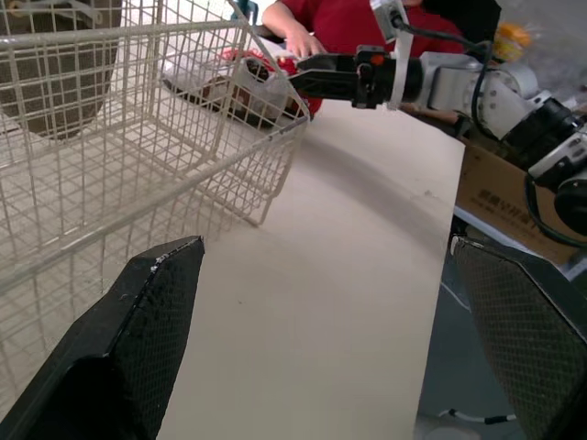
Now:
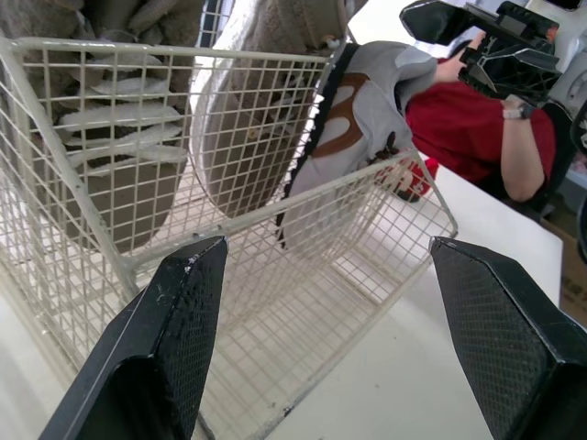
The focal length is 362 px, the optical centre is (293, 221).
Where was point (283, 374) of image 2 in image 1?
hidden
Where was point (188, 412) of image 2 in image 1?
on the gripper
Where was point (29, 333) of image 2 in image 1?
out of view
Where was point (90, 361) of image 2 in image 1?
on the gripper
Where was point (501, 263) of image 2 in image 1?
on the gripper
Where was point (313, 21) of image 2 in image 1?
out of view
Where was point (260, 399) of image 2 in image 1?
hidden
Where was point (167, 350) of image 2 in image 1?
on the gripper
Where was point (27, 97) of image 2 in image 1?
out of view
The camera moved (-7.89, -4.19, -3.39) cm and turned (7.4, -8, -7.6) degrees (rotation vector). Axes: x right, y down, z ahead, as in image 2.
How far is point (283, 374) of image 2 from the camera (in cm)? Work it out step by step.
In image 1: hidden, so can't triangulate
Depth by eye ≈ 25.8 cm
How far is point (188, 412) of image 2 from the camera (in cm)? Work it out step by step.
In image 1: it moves with the camera, so can't triangulate
Depth by eye ≈ 7.0 cm
